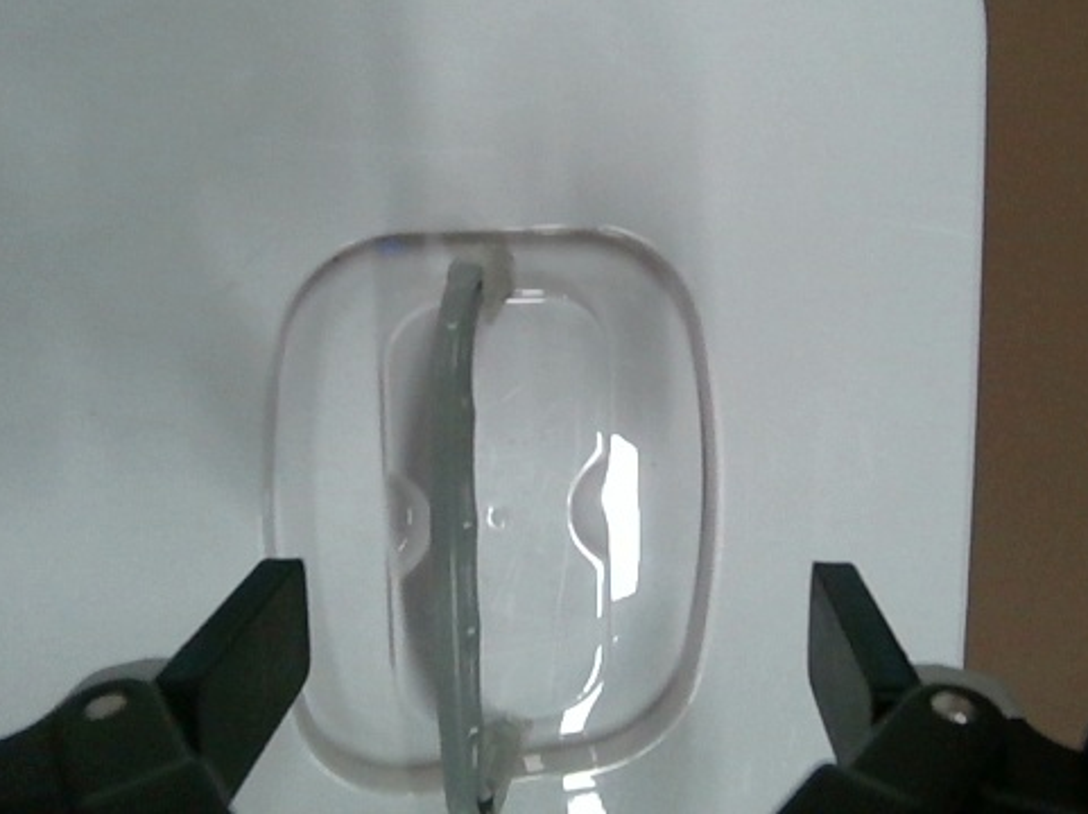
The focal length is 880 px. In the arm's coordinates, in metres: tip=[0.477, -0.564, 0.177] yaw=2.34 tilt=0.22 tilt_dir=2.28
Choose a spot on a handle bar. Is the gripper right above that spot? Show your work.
Handle bar: at (448, 496)
Spot straight below the gripper: (531, 534)
Error right in the image: about -0.018 m
Error up in the image: about 0.010 m
Image right, in the arm's axes = (cos(yaw), sin(yaw)) = (cos(2.34), sin(2.34)) = (-0.696, 0.718)
Image up, in the arm's axes = (-sin(yaw), cos(yaw)) = (-0.718, -0.696)
Move = error right * image right + error up * image up = -0.018 * (-0.696, 0.718) + 0.010 * (-0.718, -0.696) = (0.005, -0.020) m
Goal = tip + move = (0.477, -0.564) + (0.005, -0.020) = (0.482, -0.584) m
Length of the move = sqrt(0.005^2 + (-0.020)^2) = 0.021 m
Lined up (within 0.02 m)? 0.021 >= 0.02, so no
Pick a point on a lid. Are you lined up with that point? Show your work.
Lid: at (177, 139)
Spot straight below the gripper: (531, 534)
Error right in the image: about -0.069 m
Error up in the image: about 0.090 m
Image right, in the arm's axes = (cos(yaw), sin(yaw)) = (cos(2.34), sin(2.34)) = (-0.696, 0.718)
Image up, in the arm's axes = (-sin(yaw), cos(yaw)) = (-0.718, -0.696)
Move = error right * image right + error up * image up = -0.069 * (-0.696, 0.718) + 0.090 * (-0.718, -0.696) = (-0.017, -0.112) m
Goal = tip + move = (0.477, -0.564) + (-0.017, -0.112) = (0.460, -0.676) m
Length of the move = sqrt((-0.017)^2 + (-0.112)^2) = 0.113 m
Lined up (within 0.02 m)? 0.113 >= 0.02, so no
